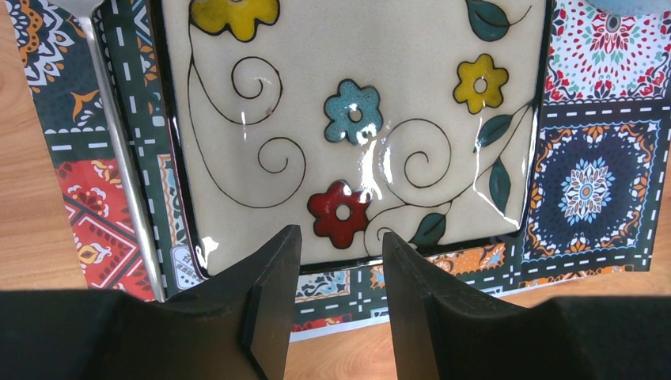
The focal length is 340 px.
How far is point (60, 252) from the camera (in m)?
0.185
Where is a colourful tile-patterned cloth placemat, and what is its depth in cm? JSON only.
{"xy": [585, 237], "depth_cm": 26.6}
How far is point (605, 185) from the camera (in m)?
0.258
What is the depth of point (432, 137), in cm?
20.6
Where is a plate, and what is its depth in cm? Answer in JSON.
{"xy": [353, 106], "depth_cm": 19.2}
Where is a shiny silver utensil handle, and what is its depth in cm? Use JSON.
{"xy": [110, 107], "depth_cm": 16.7}
